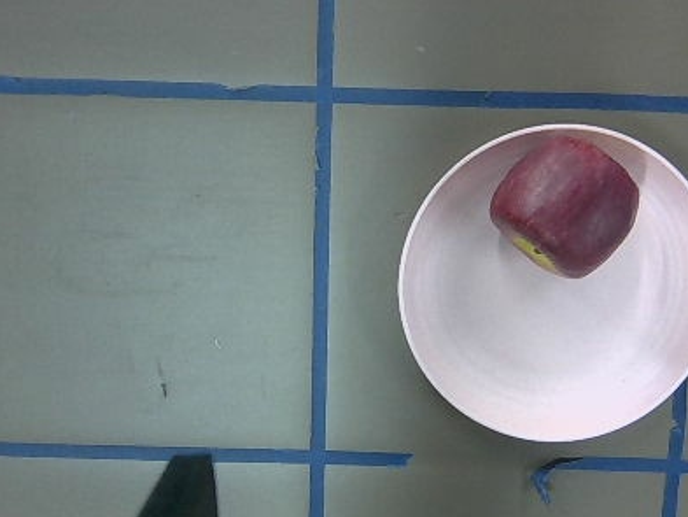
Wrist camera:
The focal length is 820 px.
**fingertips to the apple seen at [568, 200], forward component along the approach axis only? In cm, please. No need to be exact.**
29

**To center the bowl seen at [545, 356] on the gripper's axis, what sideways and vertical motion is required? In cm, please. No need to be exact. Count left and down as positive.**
(-7, 9)

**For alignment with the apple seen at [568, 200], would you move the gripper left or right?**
right

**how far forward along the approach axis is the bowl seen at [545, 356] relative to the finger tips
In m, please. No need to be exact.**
0.36

